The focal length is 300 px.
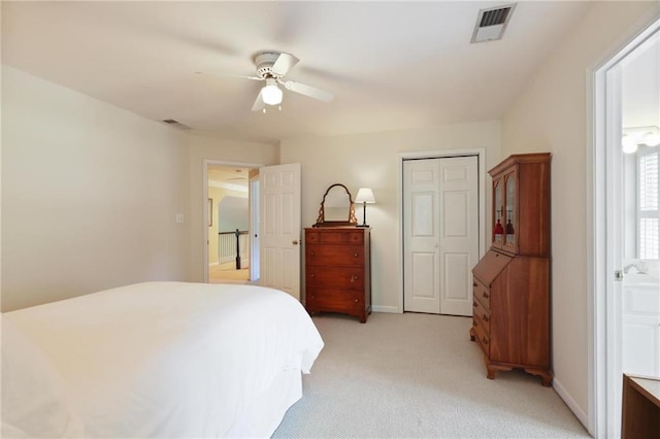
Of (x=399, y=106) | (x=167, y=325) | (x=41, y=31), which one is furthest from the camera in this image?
(x=399, y=106)

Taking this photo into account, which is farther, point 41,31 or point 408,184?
point 408,184

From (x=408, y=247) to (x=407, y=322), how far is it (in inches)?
36.8

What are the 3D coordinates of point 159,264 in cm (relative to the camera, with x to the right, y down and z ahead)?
(-204, 54, 358)

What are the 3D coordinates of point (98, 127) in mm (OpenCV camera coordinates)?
(-2251, -897, 2902)

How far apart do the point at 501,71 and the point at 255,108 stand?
2.01 metres

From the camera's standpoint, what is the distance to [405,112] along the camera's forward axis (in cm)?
327

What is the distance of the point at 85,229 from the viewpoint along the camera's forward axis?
2783 mm

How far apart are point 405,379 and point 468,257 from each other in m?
1.98

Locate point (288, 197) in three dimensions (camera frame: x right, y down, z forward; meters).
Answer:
(-0.58, -0.31, 4.13)

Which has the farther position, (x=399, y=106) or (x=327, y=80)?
(x=399, y=106)

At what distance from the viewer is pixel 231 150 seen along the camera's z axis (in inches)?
169

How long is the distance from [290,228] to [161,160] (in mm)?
1784

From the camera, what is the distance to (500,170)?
8.18ft

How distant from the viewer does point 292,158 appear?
430 cm

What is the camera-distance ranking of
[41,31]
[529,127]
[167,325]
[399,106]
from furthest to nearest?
[399,106] → [529,127] → [41,31] → [167,325]

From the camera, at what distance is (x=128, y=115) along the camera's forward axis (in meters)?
3.20

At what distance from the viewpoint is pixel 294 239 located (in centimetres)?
405

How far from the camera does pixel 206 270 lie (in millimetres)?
4184

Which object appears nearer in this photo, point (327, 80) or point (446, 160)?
point (327, 80)

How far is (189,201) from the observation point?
4.04 m

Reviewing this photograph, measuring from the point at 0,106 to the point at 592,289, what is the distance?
162 inches

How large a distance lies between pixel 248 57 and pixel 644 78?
275 cm
